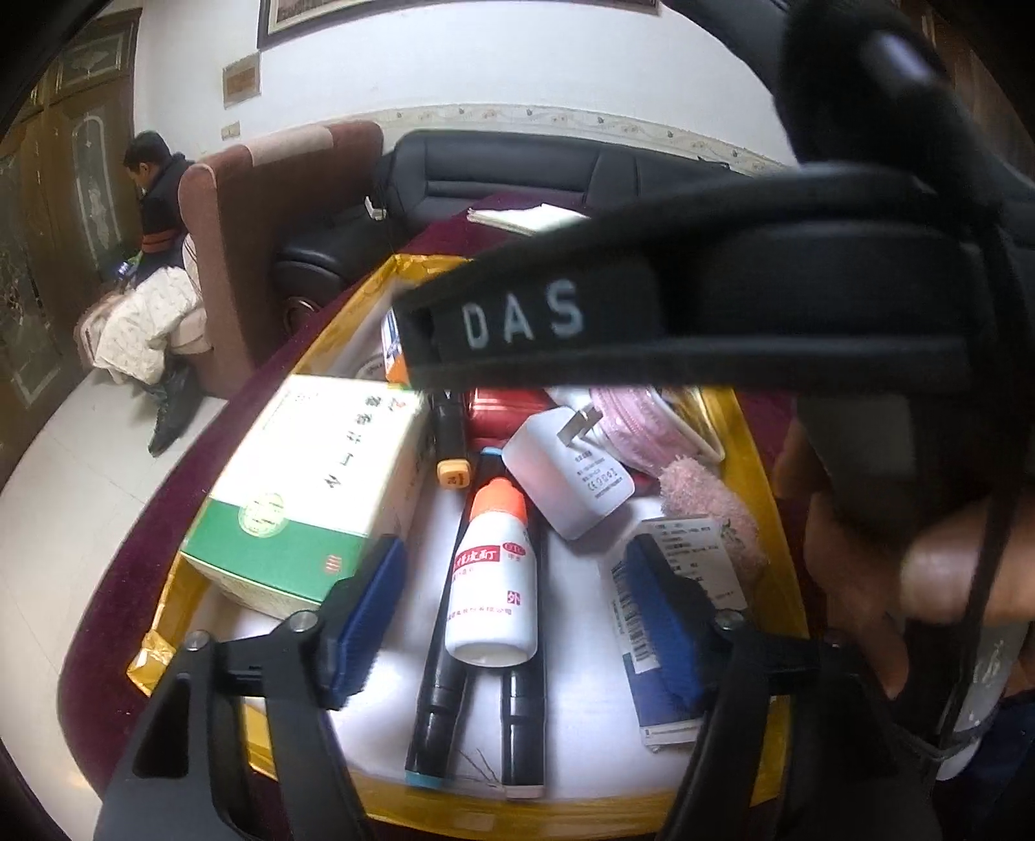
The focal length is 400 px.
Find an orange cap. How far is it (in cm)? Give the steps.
Position in the image: (497, 495)
Edge pixels: (475, 497), (525, 502)
Size in the image = sqrt((525 - 475)**2 + (502 - 497)**2) = 50 px
Real size ~ 1.9 cm
Depth = focal length * real size / size in the image = 400 * 1.9 / 50 = 15.2 cm
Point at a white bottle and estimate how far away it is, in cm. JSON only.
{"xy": [493, 605], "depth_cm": 10.1}
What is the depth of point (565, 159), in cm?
118.5
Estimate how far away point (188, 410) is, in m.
1.173
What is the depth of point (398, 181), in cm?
125.6
